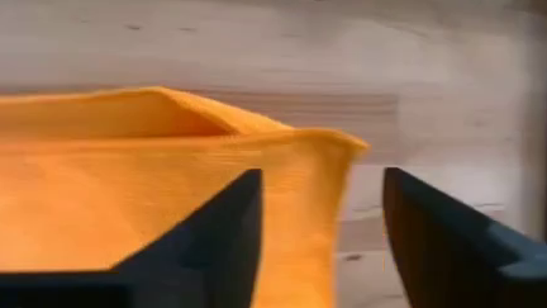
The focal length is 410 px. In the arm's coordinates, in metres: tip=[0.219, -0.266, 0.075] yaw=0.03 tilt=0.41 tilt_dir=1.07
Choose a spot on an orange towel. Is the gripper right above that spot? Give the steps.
Orange towel: at (34, 183)
Going straight down, the gripper lands at: (274, 155)
Offset right in the image ≈ -0.100 m
Offset up in the image ≈ -0.010 m
Image right, in the arm's axes = (cos(yaw), sin(yaw)) = (cos(0.03), sin(0.03)) = (1.000, 0.030)
Image up, in the arm's axes = (-sin(yaw), cos(yaw)) = (-0.030, 1.000)
Move = offset right × image right + offset up × image up = -0.100 × (1.000, 0.030) + (-0.010) × (-0.030, 1.000) = (-0.100, -0.013) m
Target = tip + move = (0.219, -0.266) + (-0.100, -0.013) = (0.119, -0.279) m
Length of the move = √((-0.100)² + (-0.013)²) = 0.101 m
Lined up (within 0.02 m)? 0.101 ≥ 0.02, so no
